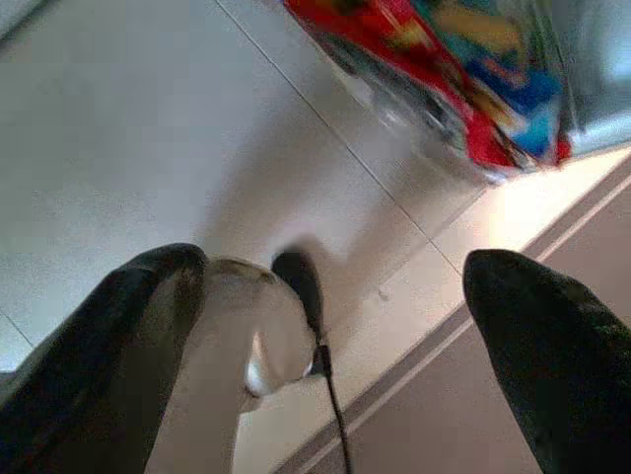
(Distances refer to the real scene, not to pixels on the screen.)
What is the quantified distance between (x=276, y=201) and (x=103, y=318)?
618 millimetres

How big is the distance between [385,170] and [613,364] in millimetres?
635

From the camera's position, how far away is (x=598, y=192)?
68.0cm

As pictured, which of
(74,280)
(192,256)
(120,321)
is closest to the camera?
(120,321)

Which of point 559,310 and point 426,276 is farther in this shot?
point 426,276

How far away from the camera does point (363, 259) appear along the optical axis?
2.235 feet

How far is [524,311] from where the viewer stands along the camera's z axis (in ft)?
0.255

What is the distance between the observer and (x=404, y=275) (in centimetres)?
68.2

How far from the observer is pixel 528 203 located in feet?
2.221

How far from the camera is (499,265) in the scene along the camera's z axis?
8.7 cm

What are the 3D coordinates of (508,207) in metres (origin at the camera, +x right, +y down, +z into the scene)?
(0.326, -0.041, 0.676)

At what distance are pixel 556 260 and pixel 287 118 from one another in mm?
508

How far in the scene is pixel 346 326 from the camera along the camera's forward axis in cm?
68.4

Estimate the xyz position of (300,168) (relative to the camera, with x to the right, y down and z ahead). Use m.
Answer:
(-0.027, -0.108, 0.677)

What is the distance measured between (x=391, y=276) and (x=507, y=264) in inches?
23.91

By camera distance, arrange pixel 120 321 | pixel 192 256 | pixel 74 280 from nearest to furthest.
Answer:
pixel 120 321
pixel 192 256
pixel 74 280

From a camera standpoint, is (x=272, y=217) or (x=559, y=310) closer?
(x=559, y=310)

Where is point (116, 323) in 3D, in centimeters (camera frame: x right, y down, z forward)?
(-3.2, 1.5, 6.4)

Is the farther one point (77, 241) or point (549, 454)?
point (77, 241)

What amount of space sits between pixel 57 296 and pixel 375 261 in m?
0.540

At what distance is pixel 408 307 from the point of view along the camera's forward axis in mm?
684

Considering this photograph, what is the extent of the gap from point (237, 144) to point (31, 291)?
427 mm

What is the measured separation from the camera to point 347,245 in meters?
0.681
